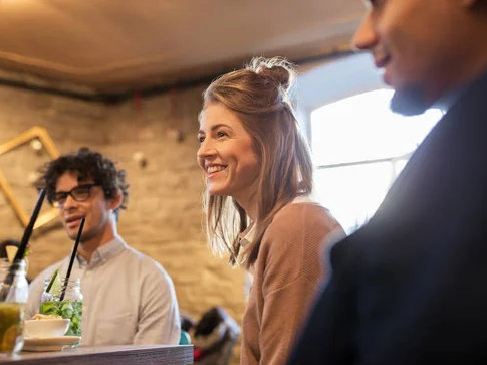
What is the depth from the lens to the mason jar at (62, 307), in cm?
156.8
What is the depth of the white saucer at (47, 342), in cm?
128.3
